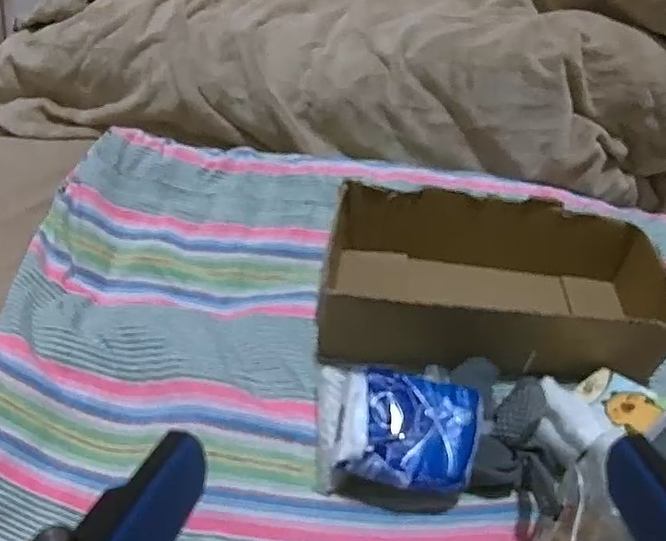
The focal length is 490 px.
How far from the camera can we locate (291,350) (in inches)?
12.97

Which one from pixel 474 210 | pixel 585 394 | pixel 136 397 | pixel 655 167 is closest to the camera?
pixel 585 394

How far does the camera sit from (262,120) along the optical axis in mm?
513

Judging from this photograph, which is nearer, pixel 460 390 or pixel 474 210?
pixel 460 390

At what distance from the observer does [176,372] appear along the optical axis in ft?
0.982

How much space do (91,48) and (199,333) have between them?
44.8 cm

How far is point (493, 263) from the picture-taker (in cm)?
39.5

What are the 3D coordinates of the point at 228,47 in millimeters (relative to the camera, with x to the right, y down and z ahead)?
(-128, -260, 516)

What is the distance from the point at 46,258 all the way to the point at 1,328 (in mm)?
89

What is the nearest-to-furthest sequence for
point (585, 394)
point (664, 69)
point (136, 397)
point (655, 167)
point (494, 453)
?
point (494, 453), point (585, 394), point (136, 397), point (664, 69), point (655, 167)

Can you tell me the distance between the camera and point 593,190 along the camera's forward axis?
0.484 m

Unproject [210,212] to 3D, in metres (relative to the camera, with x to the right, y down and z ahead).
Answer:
(-0.113, -0.054, 0.432)

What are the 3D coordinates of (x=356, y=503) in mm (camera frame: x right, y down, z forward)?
(10, 128, 245)

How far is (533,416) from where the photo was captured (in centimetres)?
23.8

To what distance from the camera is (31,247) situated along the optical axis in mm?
353

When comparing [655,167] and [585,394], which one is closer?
[585,394]

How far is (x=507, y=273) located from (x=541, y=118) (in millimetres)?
186

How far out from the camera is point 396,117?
1.607 feet

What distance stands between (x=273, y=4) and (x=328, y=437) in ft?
1.840

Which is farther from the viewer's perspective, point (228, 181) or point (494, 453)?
point (228, 181)

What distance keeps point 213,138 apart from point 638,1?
1.743ft

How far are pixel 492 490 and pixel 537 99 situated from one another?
38.7cm

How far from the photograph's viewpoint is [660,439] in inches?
9.73
